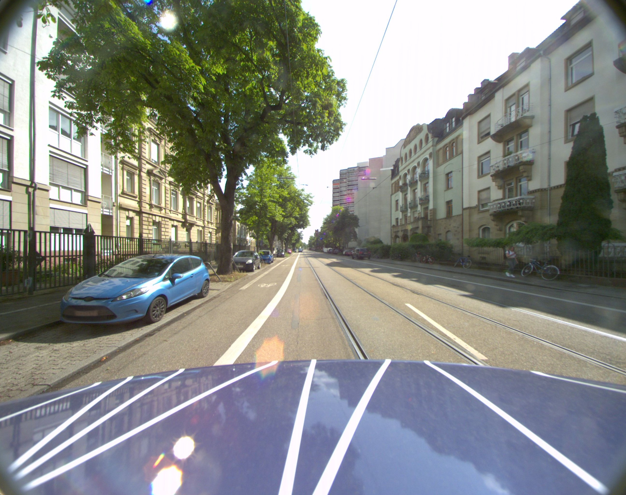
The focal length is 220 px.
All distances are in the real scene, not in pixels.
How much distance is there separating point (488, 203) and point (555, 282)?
1463cm

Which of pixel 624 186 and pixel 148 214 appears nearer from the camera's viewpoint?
pixel 624 186

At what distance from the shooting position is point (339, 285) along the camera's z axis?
9.90 metres

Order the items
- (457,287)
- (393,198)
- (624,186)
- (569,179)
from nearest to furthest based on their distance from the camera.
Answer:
(457,287) < (569,179) < (624,186) < (393,198)

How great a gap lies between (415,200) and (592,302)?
99.5 feet

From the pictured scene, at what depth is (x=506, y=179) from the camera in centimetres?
1895

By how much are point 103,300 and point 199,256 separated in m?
14.4

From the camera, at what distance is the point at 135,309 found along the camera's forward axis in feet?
14.4

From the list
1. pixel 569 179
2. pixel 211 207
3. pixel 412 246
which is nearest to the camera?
pixel 569 179

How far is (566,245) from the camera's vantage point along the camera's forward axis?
10217mm

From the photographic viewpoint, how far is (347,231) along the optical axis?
5709cm

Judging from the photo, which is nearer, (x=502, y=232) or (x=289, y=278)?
(x=289, y=278)

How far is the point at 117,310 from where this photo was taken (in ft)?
13.8

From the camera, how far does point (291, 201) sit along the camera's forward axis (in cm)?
3021

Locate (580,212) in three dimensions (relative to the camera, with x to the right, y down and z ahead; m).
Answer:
(11.85, -1.67, 9.77)

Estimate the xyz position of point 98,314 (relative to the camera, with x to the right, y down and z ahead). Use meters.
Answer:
(-4.00, 1.19, 4.08)

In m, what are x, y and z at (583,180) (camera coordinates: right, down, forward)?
(11.92, -3.08, 9.72)

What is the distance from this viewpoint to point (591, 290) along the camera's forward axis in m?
8.58

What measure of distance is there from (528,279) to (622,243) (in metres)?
4.74

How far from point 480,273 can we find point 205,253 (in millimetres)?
20265

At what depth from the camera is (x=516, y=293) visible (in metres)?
8.18

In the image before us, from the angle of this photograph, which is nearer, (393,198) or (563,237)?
(563,237)

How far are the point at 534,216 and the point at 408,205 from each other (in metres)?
20.0
